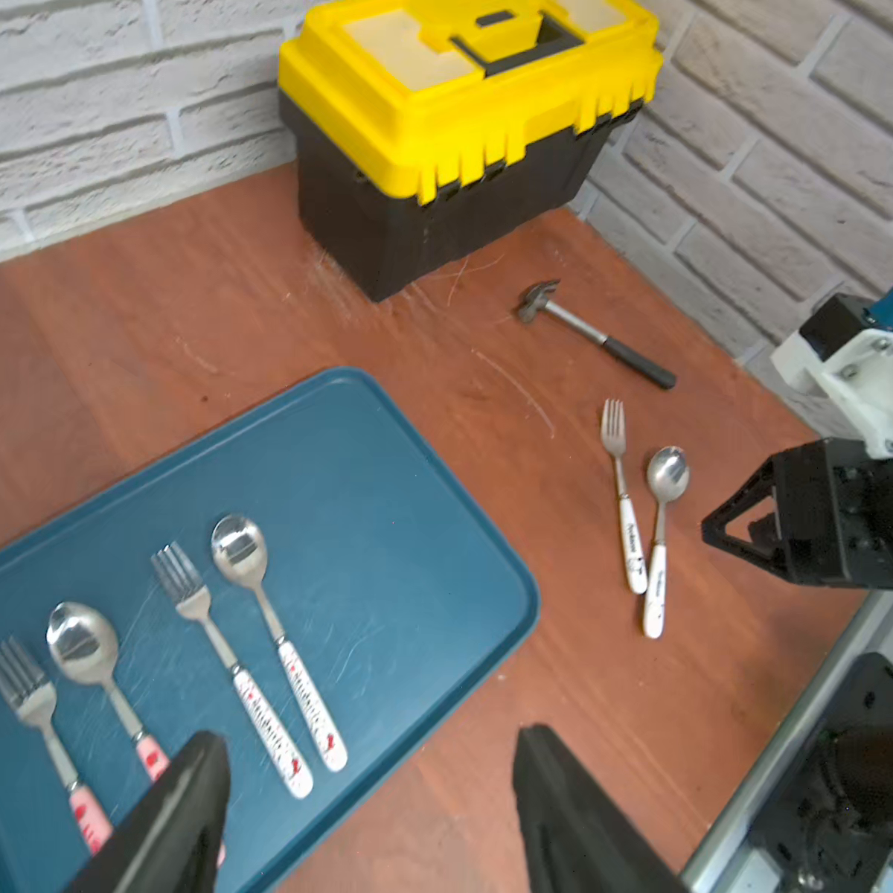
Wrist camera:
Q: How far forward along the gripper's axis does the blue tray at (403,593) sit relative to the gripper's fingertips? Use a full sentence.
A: Along the gripper's pointing direction, the blue tray at (403,593) lies ahead of the fingertips by 9.5 in.
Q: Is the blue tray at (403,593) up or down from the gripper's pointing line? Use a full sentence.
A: For pointing at the blue tray at (403,593), the required vertical shift in the gripper's own frame is down.
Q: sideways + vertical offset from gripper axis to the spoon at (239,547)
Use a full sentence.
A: The sideways and vertical offset from the gripper's axis to the spoon at (239,547) is 3.9 in to the left and 5.2 in down.
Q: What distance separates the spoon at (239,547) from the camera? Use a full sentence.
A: The distance from the camera to the spoon at (239,547) is 14.3 in.
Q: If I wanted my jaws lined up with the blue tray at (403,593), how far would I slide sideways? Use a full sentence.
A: The TCP must translate sideways to align with the blue tray at (403,593), by 0.8 in to the right.
